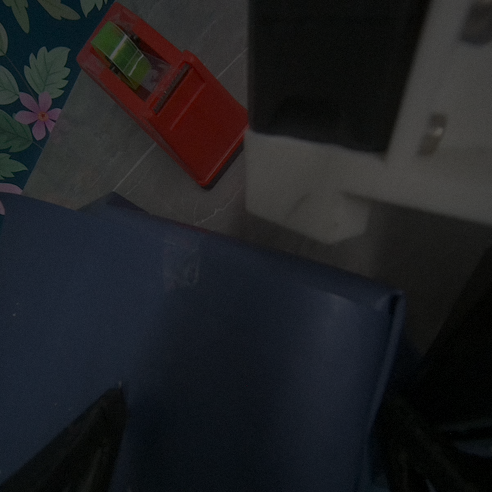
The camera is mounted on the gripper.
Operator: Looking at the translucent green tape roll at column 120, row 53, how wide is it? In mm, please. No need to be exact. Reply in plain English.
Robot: Best guess: 23 millimetres.
